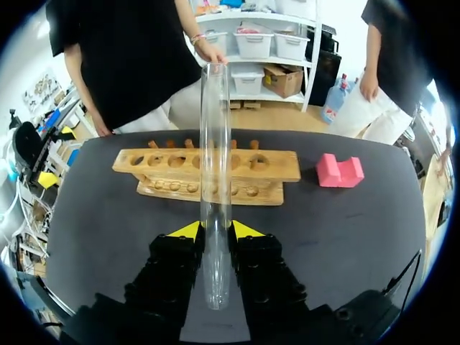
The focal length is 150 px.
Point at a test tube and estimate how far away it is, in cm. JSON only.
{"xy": [215, 144], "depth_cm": 10.2}
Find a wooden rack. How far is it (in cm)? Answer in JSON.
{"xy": [277, 167], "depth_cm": 14.8}
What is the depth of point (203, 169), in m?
0.102
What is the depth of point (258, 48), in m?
0.891
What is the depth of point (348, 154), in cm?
23.8
